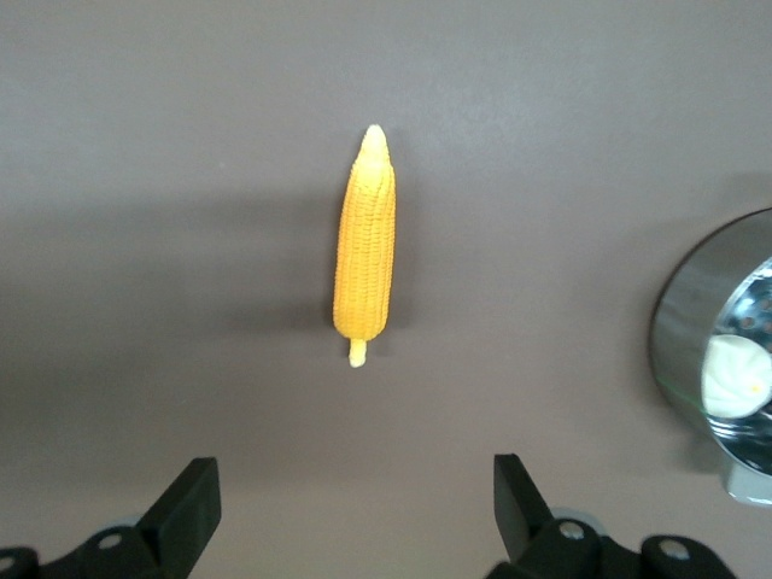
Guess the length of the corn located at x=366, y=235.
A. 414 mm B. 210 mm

B

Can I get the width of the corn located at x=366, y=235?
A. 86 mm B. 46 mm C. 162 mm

B

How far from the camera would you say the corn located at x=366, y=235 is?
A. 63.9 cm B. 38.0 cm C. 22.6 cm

B

